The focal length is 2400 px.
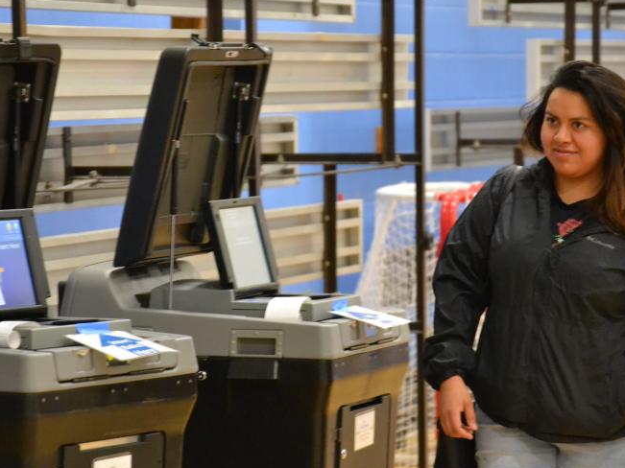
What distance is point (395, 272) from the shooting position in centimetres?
963

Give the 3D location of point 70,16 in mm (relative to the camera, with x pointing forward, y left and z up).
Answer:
(7328, 739, 665)

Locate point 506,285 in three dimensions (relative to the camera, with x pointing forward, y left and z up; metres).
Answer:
(4.57, -0.37, -0.10)

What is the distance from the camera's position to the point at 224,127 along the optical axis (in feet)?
20.1

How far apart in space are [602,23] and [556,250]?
8320mm

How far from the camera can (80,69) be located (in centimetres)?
676

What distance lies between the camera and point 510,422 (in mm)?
4524

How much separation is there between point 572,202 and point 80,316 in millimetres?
1623

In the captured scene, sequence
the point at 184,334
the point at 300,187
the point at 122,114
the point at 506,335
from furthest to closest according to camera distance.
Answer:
1. the point at 300,187
2. the point at 122,114
3. the point at 184,334
4. the point at 506,335

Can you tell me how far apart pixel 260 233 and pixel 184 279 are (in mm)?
250

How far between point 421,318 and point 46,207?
1.61 meters

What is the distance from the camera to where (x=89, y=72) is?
268 inches

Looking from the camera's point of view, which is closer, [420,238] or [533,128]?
[533,128]

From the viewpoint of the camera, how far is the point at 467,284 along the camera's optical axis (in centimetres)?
467

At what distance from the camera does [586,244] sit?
4505 millimetres

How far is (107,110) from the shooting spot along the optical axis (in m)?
6.88

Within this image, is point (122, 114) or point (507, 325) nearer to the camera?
point (507, 325)

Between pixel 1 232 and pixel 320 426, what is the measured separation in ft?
3.36

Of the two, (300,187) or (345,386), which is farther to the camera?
(300,187)

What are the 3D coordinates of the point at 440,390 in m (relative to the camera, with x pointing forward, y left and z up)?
(4.58, -0.24, -0.30)

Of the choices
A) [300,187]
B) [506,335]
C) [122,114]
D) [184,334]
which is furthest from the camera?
[300,187]

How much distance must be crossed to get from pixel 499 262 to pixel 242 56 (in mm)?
1505

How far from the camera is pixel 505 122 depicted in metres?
11.6
